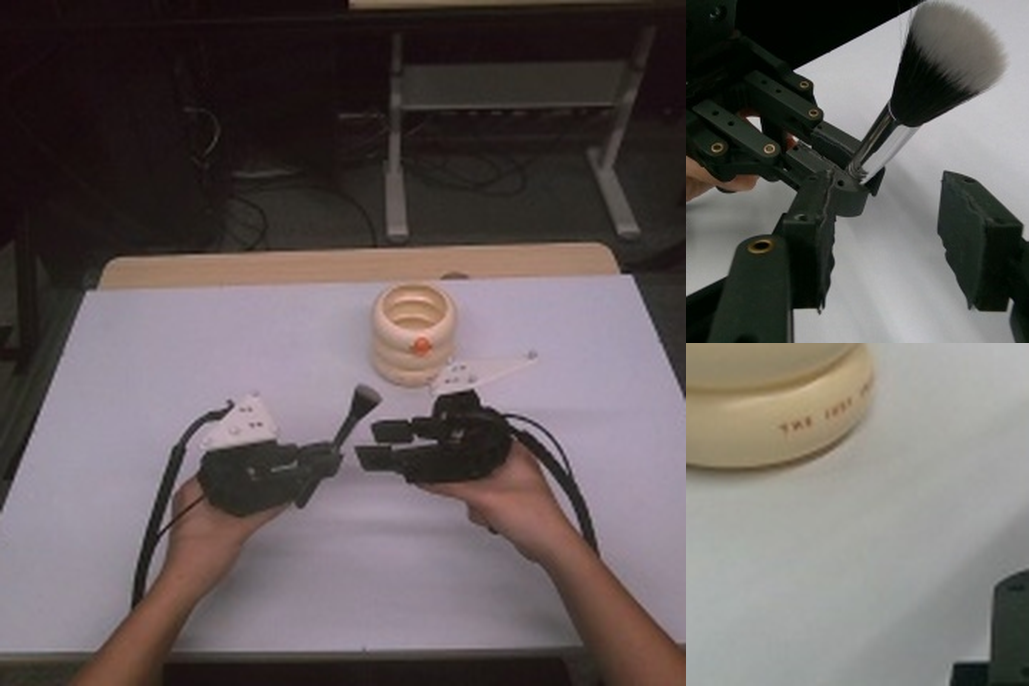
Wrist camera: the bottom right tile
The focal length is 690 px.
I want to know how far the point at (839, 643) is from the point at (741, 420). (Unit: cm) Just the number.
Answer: 9
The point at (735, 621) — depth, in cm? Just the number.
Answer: 22
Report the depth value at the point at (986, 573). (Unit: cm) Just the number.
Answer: 23
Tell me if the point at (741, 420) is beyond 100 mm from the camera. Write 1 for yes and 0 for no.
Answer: 1
